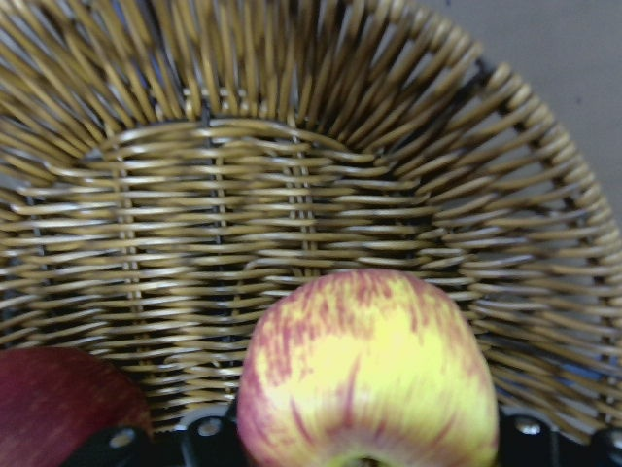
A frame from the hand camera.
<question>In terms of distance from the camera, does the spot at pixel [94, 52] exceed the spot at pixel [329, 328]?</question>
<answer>yep</answer>
